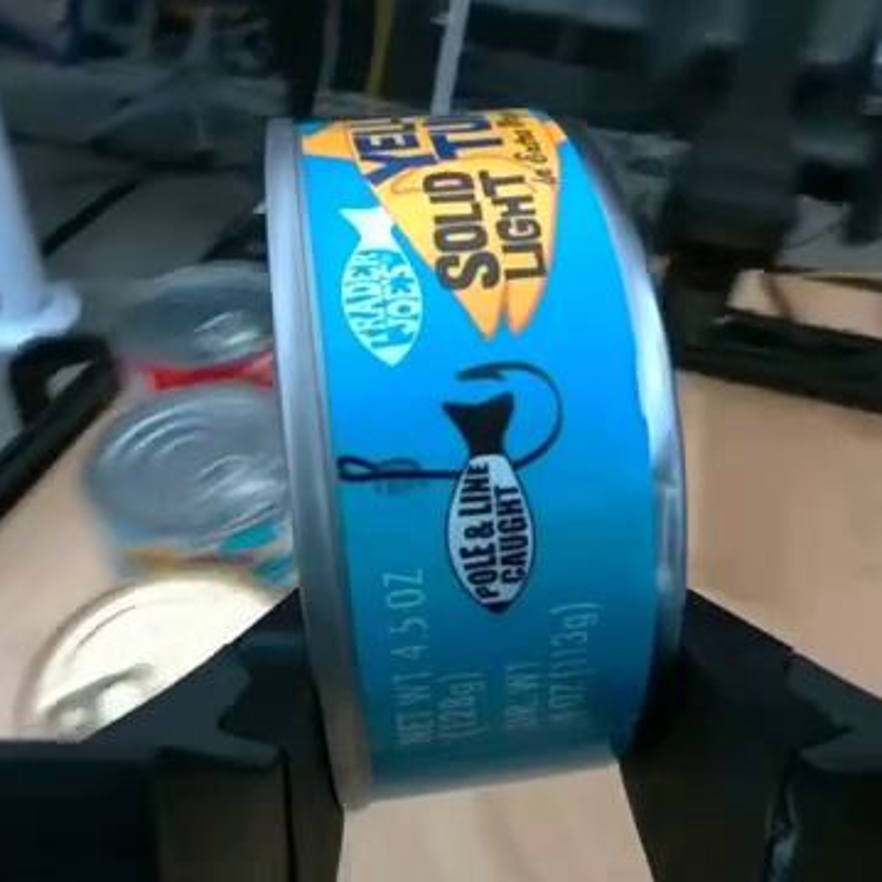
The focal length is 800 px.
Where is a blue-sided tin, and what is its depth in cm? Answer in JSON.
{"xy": [485, 450], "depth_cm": 7.0}
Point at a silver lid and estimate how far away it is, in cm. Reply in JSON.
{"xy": [195, 318], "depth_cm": 36.6}
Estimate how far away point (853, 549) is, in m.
0.46
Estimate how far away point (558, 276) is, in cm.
7.4
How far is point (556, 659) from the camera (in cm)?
7.4
